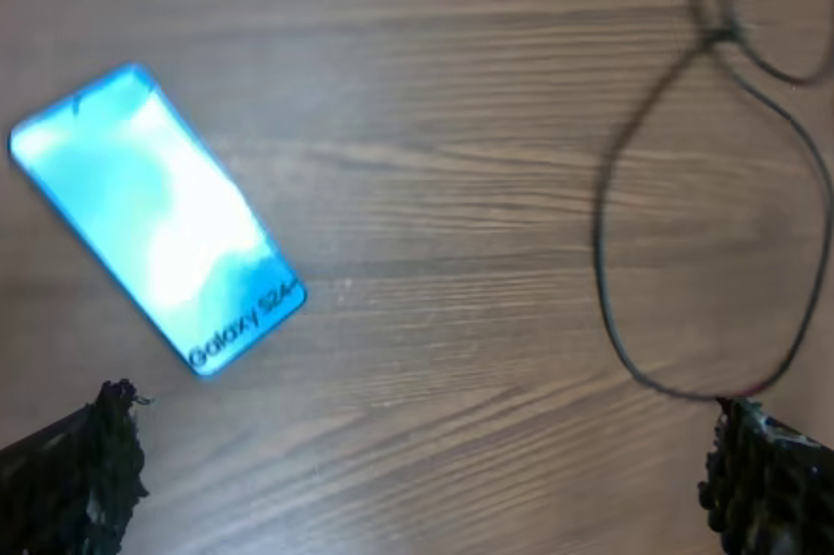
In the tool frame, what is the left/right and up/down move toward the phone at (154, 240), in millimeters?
144 millimeters left, 77 millimeters down
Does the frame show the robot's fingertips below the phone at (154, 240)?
yes
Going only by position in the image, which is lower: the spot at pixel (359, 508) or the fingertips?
the spot at pixel (359, 508)
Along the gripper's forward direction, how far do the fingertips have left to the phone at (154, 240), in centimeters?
20.7 centimeters
